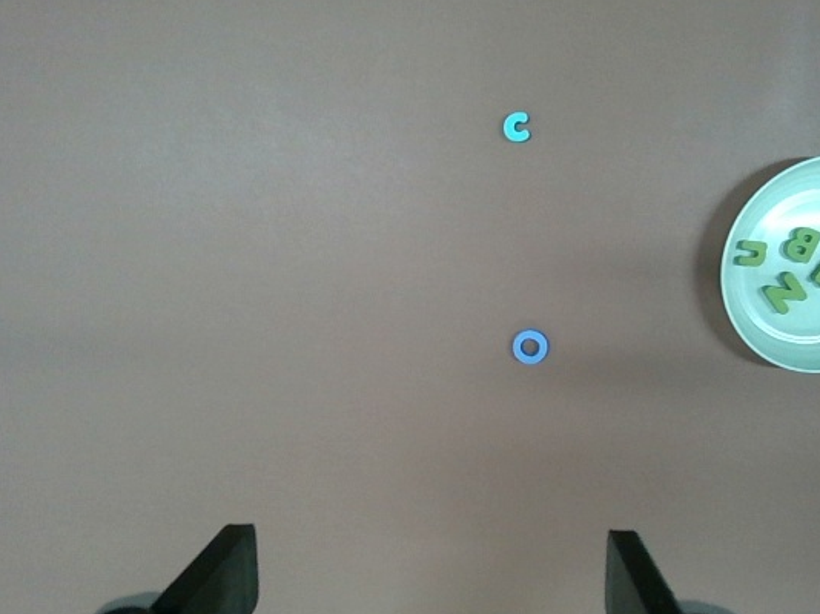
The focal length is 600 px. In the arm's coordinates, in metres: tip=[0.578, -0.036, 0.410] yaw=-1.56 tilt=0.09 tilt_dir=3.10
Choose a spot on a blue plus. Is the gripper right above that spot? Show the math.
Blue plus: pixel (518, 118)
Going straight down, the gripper lands at: (461, 320)
Offset right in the image ~ 0.054 m
Offset up in the image ~ 0.183 m
Image right, in the arm's axes = (cos(yaw), sin(yaw)) = (cos(-1.56), sin(-1.56)) = (0.011, -1.000)
Image up, in the arm's axes = (-sin(yaw), cos(yaw)) = (1.000, 0.011)
Move = offset right * image right + offset up * image up = 0.054 * (0.011, -1.000) + 0.183 * (1.000, 0.011) = (0.184, -0.052) m
Goal = tip + move = (0.578, -0.036) + (0.184, -0.052) = (0.762, -0.088) m
Distance to move = sqrt(0.184**2 + (-0.052)**2) = 0.191 m
Lined up (within 0.02 m)? 0.191 >= 0.02, so no
